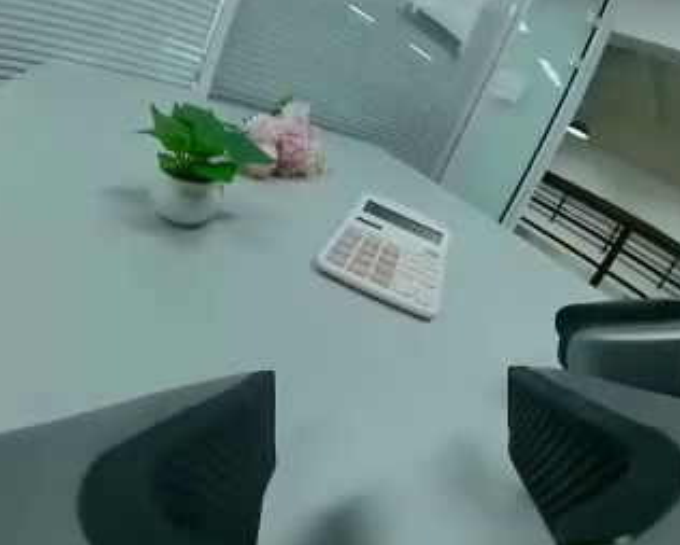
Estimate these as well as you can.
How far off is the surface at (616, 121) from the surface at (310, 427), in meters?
4.564 m
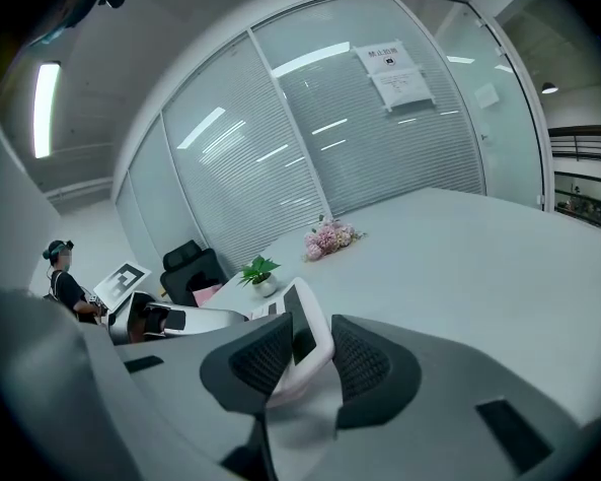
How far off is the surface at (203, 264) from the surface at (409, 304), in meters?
1.362 m
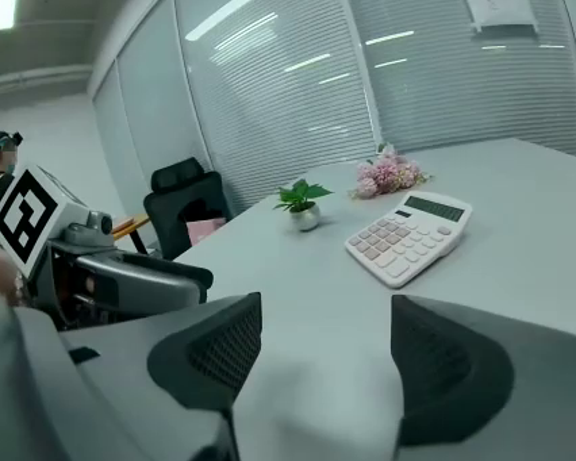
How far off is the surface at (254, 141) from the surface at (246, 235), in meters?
0.869 m
